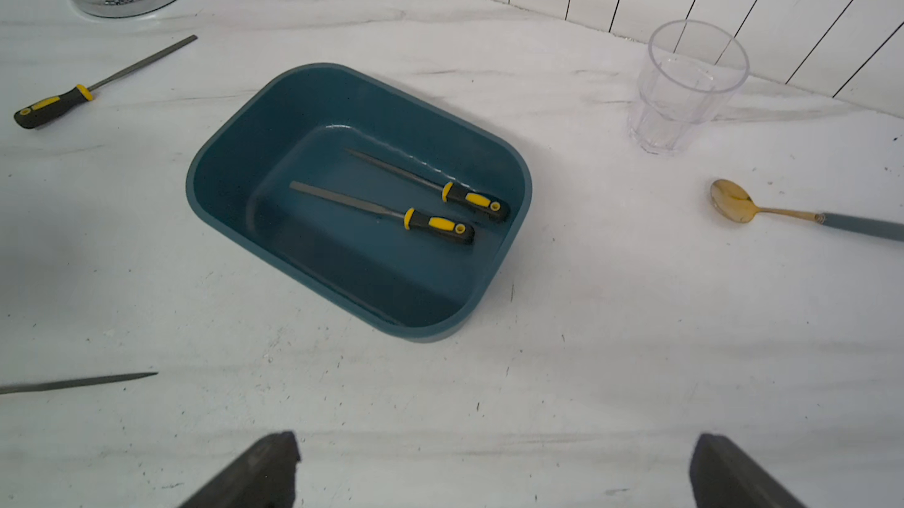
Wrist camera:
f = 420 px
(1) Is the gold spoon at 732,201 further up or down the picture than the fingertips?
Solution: up
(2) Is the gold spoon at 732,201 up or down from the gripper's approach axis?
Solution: down
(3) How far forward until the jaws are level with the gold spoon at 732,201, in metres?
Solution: 0.288 m
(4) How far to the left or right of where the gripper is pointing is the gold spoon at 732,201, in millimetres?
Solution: 212 mm to the right
